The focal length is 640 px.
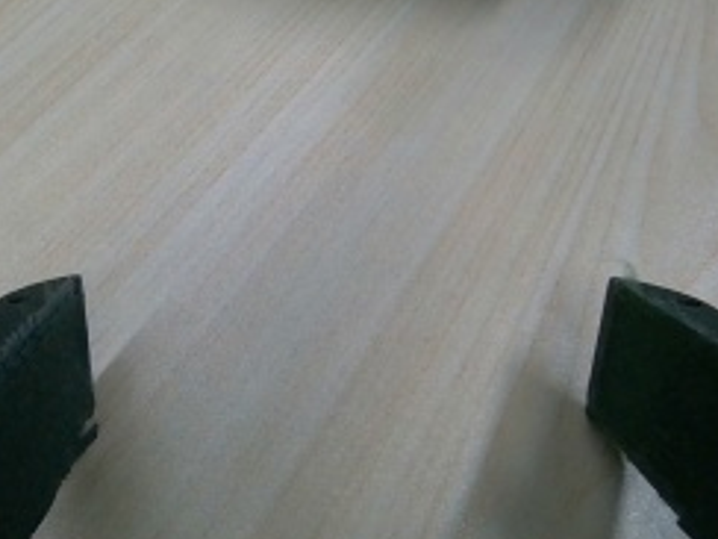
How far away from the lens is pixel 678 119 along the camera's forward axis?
14.1 cm

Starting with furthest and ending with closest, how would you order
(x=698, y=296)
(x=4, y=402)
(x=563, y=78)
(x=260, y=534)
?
(x=563, y=78)
(x=698, y=296)
(x=260, y=534)
(x=4, y=402)

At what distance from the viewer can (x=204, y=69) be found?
5.33 inches

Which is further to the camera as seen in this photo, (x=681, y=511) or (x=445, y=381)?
(x=445, y=381)

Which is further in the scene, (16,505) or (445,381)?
(445,381)

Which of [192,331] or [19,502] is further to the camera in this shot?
[192,331]

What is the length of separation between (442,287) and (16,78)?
0.327 ft

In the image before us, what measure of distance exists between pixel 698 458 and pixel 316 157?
8.2 cm

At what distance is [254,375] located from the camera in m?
0.104

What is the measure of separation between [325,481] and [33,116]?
9.3 cm

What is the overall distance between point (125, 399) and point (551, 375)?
70 millimetres

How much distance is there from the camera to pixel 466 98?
0.138 meters

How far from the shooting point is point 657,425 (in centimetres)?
8.1

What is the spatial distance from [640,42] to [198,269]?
112mm

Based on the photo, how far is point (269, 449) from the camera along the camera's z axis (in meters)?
0.099

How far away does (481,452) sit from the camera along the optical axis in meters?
0.103

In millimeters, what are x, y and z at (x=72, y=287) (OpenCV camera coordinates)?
(-37, 2, 79)

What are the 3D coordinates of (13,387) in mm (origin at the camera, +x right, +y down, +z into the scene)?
(-37, 13, 64)

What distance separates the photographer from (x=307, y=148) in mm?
128

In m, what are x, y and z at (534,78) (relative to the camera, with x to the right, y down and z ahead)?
(0.037, -0.041, 0.143)

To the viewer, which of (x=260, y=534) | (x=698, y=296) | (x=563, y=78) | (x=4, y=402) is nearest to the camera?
(x=4, y=402)

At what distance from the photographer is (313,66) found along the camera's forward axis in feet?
0.455
